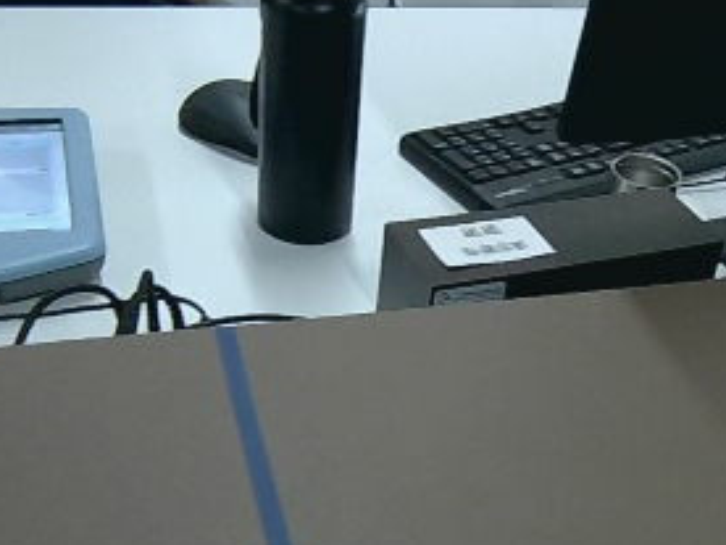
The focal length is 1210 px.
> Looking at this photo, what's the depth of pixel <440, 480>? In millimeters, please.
554 millimetres
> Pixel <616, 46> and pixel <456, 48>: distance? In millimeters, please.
502 millimetres
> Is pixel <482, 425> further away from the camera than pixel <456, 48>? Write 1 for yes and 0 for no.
0
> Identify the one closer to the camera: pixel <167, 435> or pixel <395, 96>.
Pixel <167, 435>
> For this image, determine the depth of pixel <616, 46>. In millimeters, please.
745 millimetres
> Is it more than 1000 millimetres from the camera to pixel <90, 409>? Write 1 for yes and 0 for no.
0
